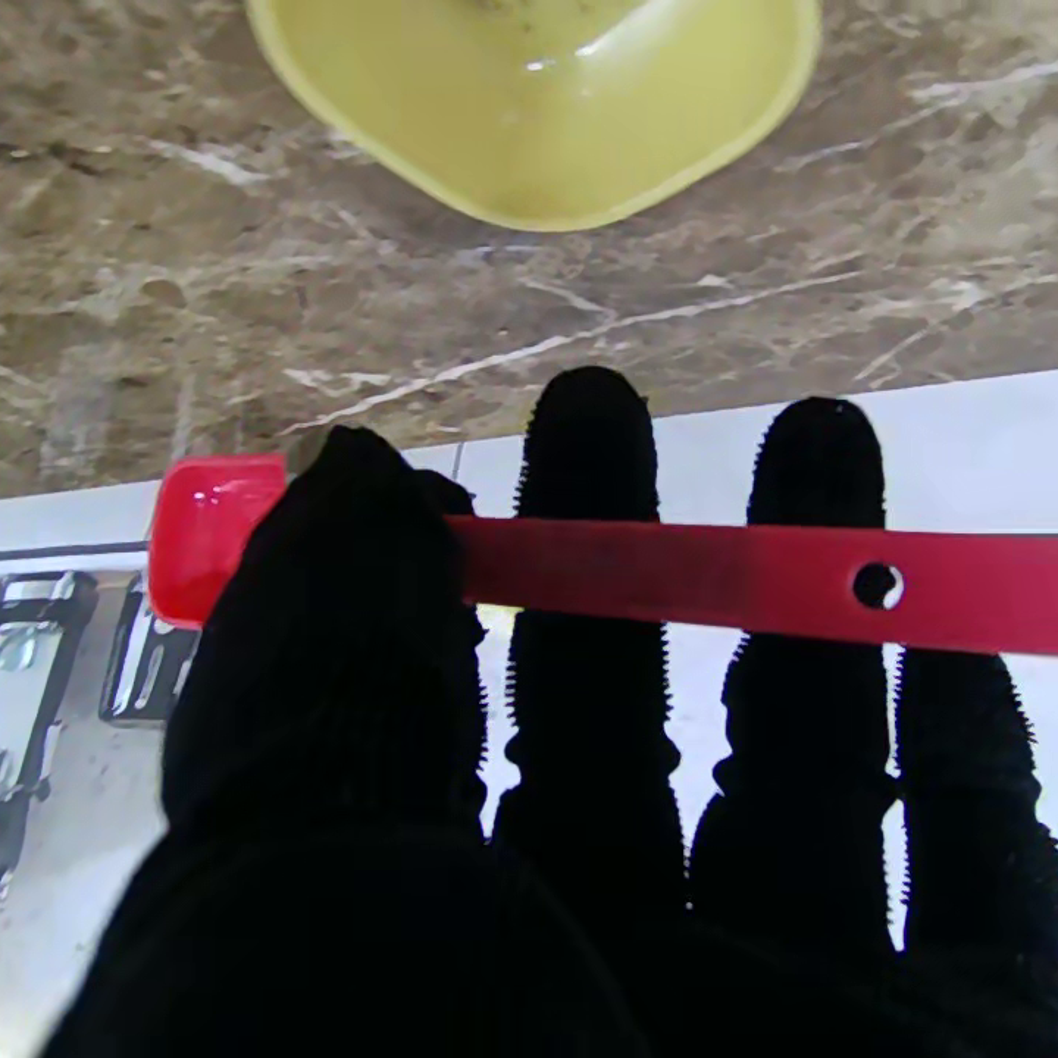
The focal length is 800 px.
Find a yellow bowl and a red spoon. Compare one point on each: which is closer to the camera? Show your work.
Yellow bowl: at (551, 108), depth ≈ 18.9 cm
Red spoon: at (1002, 592), depth ≈ 8.8 cm
Depths: 8.8 < 18.9
Closer to the camera: red spoon
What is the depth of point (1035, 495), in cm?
43.7
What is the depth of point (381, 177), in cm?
24.5
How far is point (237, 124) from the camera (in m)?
0.225
